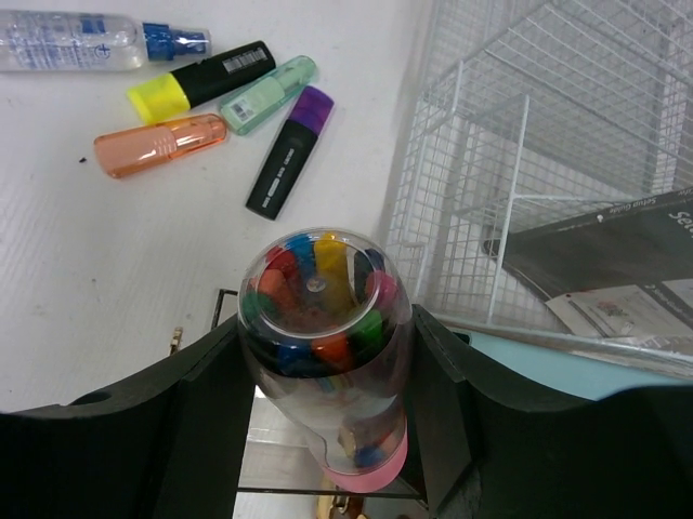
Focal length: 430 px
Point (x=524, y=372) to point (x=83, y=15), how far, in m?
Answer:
Approximately 0.327 m.
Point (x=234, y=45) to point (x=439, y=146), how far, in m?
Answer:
Approximately 0.186 m.
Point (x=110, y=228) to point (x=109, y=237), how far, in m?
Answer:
Approximately 0.006 m.
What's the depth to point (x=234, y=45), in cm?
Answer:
31.7 cm, roughly.
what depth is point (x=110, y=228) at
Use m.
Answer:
Depth: 0.282 m.
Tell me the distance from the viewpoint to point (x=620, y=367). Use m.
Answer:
Roughly 0.238 m from the viewpoint.
